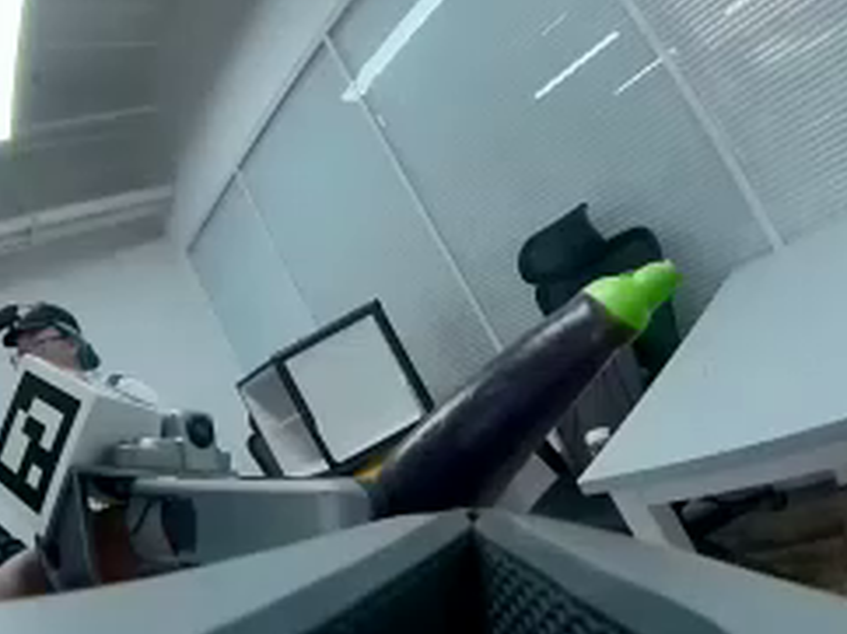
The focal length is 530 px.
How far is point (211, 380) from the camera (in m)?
3.510
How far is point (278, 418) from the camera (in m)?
1.882
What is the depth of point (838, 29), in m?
1.203
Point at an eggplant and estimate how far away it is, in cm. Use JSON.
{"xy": [467, 450], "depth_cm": 18.2}
